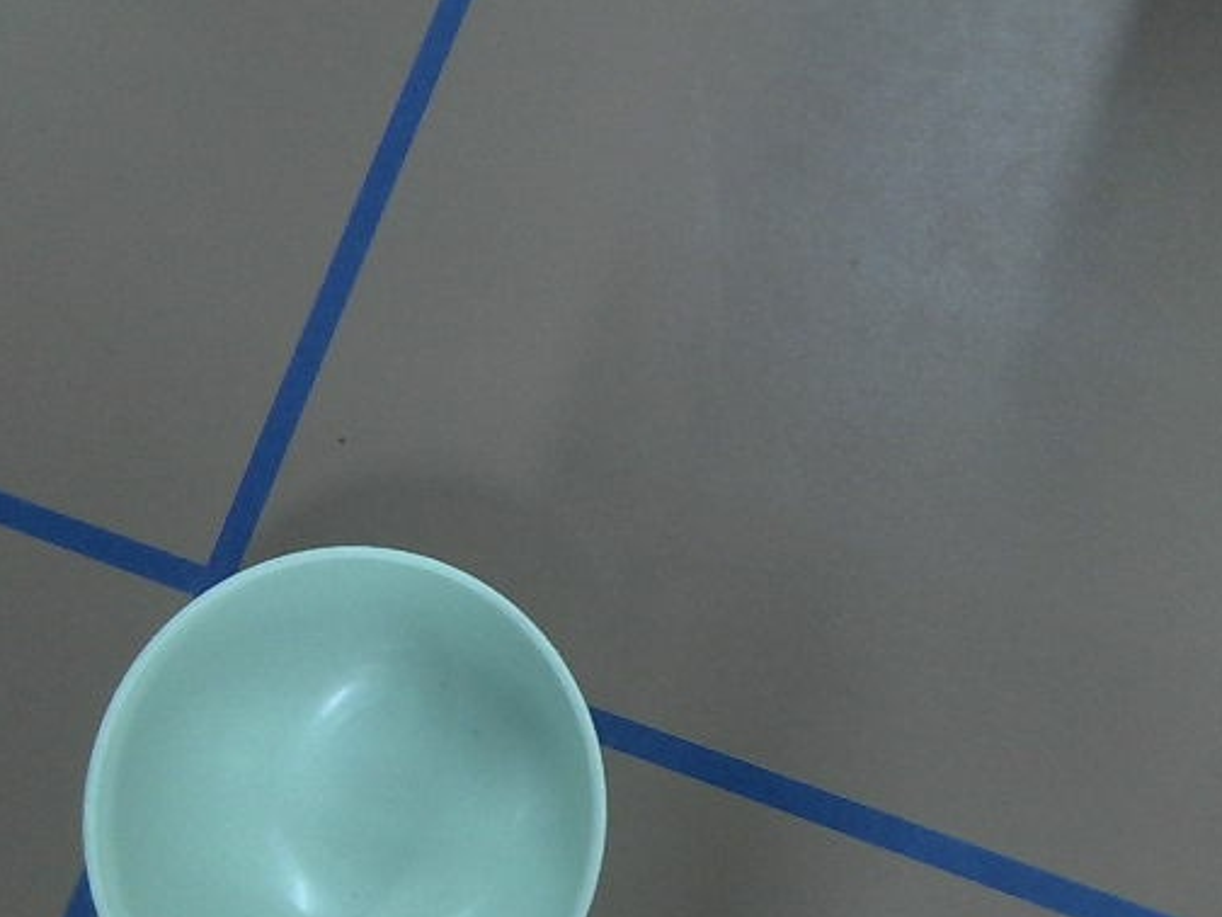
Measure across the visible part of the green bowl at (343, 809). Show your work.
Actual size: about 13.3 cm
Edge pixels: (86, 819), (604, 819)
Size in the image = 604 - 86 = 518 px
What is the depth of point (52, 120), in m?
0.371
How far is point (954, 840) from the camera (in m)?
0.334
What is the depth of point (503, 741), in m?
0.329
